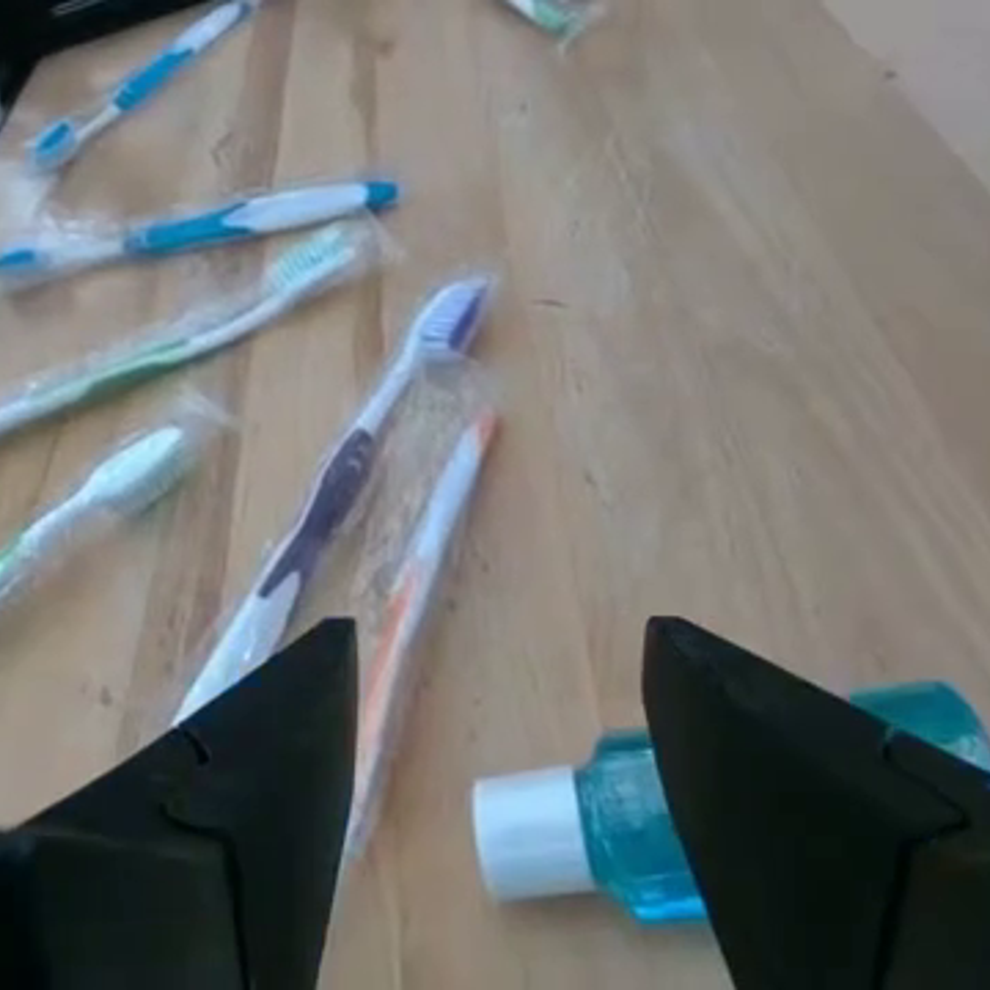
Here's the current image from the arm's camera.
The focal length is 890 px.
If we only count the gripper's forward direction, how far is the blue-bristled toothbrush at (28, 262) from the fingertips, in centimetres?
30.1

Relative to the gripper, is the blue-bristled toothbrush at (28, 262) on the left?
yes

